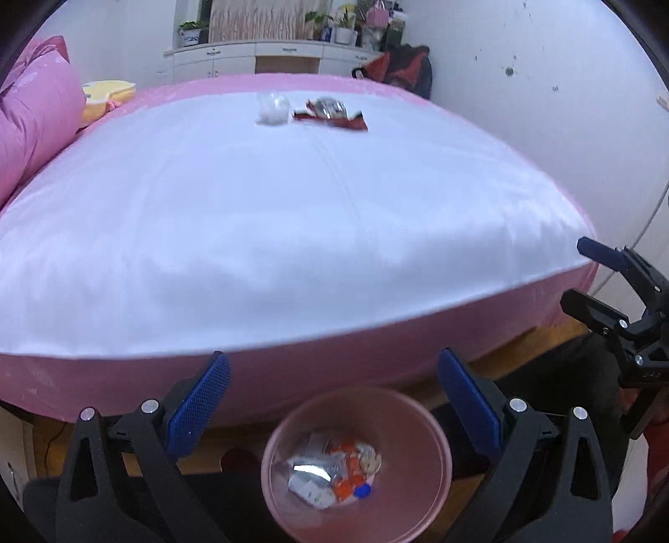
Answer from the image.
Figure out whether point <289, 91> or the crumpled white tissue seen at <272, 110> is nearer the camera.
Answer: The crumpled white tissue seen at <272, 110> sits closer.
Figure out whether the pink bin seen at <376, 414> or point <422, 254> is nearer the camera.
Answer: Point <422, 254> sits closer.
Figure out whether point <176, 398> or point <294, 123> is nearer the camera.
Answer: Point <176, 398> sits closer.
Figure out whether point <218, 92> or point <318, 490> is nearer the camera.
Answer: Point <318, 490> sits closer.
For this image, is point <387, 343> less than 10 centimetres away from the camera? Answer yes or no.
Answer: No
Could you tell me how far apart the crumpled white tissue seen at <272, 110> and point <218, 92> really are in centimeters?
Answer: 50.4 centimetres or so.
